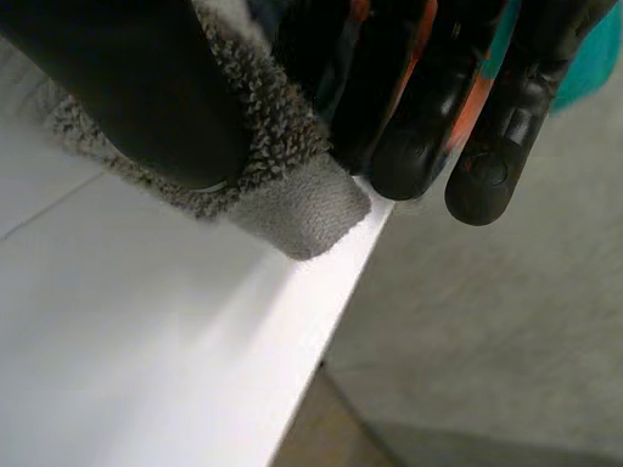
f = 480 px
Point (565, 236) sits 29.4 inches from the camera.
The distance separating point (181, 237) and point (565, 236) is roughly 28.2 inches.
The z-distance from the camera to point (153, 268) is 7.3 inches.
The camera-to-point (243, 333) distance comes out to 8.2 inches.
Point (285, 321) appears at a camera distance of 9.0 inches.
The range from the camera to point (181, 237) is 7.7 inches.
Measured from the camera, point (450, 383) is 42.2 inches away.
